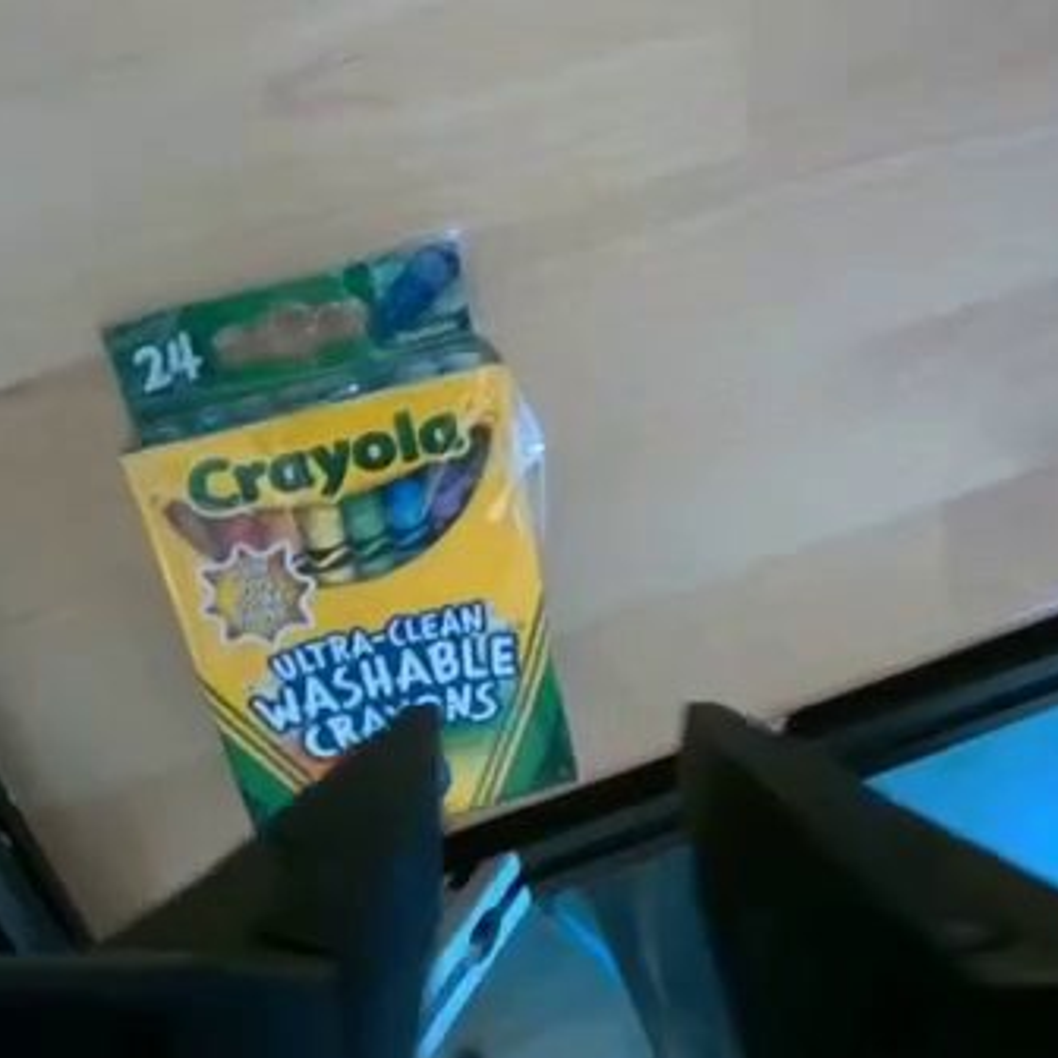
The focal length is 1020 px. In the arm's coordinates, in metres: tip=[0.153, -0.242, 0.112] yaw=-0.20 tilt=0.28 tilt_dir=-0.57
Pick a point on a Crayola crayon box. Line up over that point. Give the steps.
Crayola crayon box: pixel (335, 458)
Where the gripper would land: (381, 475)
Error right in the image ≈ -0.008 m
Error up in the image ≈ 0.004 m
Image right, in the arm's axes = (cos(yaw), sin(yaw)) = (cos(-0.20), sin(-0.20)) = (0.980, -0.199)
Image up, in the arm's axes = (-sin(yaw), cos(yaw)) = (0.199, 0.980)
Move = error right × image right + error up × image up = -0.008 × (0.980, -0.199) + 0.004 × (0.199, 0.980) = (-0.007, 0.006) m
Target = tip + move = (0.153, -0.242) + (-0.007, 0.006) = (0.146, -0.236) m
Length of the move = √((-0.007)² + 0.006²) = 0.009 m
Lined up already (within 0.02 m)? 0.009 < 0.02, so yes
